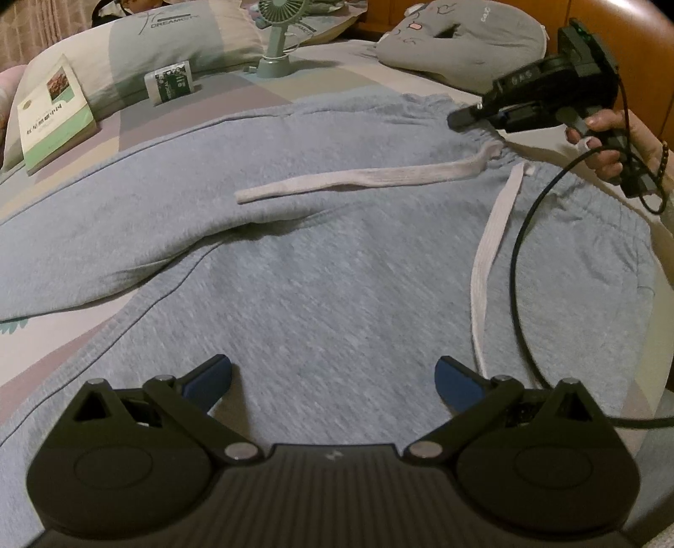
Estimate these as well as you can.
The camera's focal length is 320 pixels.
Is there a flat woven white drawstring in this image? (yes/no) Answer: yes
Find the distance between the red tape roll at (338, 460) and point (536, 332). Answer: no red tape roll in this image
